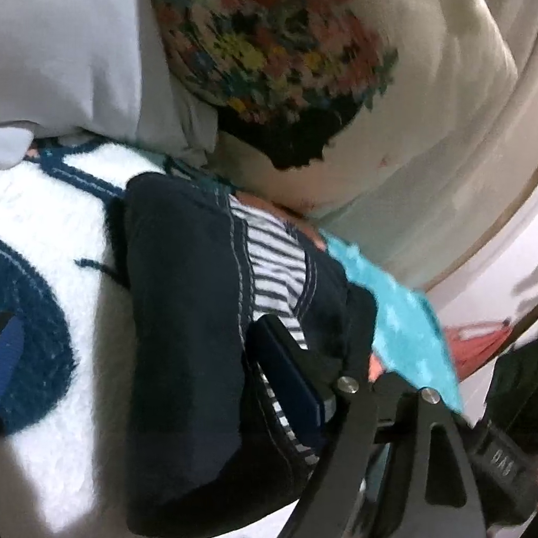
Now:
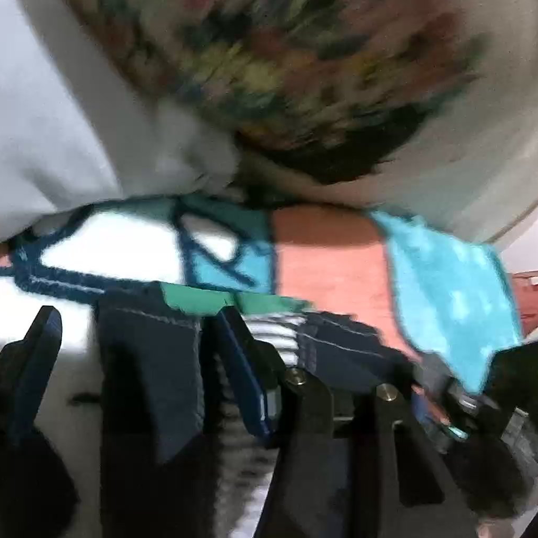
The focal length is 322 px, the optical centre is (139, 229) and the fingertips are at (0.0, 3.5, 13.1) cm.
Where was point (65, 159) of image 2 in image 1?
[119, 79]
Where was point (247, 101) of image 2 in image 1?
[241, 76]
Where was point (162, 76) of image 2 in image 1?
[191, 48]
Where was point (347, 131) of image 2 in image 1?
[304, 110]
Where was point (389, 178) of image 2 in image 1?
[333, 171]
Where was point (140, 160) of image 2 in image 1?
[156, 108]
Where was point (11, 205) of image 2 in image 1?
[68, 91]
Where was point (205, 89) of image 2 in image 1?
[216, 61]
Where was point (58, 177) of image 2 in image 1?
[108, 88]
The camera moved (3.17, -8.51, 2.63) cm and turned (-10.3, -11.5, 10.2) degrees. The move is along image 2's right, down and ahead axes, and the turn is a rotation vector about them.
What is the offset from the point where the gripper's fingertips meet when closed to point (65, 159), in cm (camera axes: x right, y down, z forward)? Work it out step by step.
Match in image 1: (119, 79)
Lens distortion: too large to triangulate
Estimated depth: about 12.1 cm
Right of the camera = (x - centre x) * depth / focal length = (65 - 139) * 12.1 / 322 = -2.8 cm
Down from the camera = (y - centre y) * depth / focal length = (159 - 229) * 12.1 / 322 = -2.6 cm
From the fingertips = (right, down, depth) - fingertips = (-2.8, -2.6, 12.1) - (0.0, 3.5, 13.1) = (-2.8, -6.1, -1.0) cm
Is that point where the fingertips would close? no
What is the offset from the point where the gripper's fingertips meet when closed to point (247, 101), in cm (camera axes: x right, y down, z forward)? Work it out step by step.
Match in image 1: (241, 76)
Lens distortion: too large to triangulate
Estimated depth: about 11.4 cm
Right of the camera: about 4.2 cm
Down from the camera: about -5.0 cm
From the fingertips = (right, down, depth) - fingertips = (4.2, -5.0, 11.4) - (0.0, 3.5, 13.1) = (4.2, -8.5, -1.7) cm
Is that point where the fingertips would close? no
